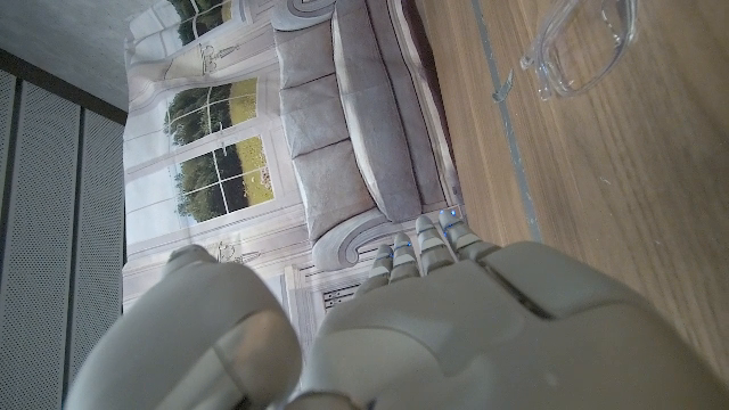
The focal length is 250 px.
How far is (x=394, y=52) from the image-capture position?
0.623m

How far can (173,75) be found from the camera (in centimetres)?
71.9

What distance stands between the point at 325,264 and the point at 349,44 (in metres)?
0.515

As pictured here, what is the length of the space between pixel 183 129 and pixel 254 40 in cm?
30.0

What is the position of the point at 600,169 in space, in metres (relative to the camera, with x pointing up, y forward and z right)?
(0.028, 0.158, 0.147)

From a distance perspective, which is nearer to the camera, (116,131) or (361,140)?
(361,140)

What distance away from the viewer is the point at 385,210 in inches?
21.55

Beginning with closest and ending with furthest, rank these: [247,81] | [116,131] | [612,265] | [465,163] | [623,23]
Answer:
[623,23] < [612,265] < [465,163] < [247,81] < [116,131]

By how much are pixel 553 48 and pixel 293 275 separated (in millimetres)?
530

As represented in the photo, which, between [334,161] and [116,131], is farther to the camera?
[116,131]

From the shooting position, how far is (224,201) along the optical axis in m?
0.617

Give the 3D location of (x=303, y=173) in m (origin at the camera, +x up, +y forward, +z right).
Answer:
(0.095, 0.590, -0.145)

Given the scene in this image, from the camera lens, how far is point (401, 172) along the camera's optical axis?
55.7 cm

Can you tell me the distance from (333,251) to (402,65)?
436 mm

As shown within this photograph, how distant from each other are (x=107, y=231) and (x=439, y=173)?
1510 millimetres

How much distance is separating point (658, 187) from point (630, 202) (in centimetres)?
1.8

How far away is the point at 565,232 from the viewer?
0.671 ft

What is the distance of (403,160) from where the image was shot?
559 millimetres

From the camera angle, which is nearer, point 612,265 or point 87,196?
point 612,265

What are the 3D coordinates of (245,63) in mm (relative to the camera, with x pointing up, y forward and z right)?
(397, 706, -336)

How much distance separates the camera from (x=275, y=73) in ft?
2.224

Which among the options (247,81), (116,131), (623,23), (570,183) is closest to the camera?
(623,23)

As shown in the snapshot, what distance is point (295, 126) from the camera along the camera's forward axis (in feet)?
1.952
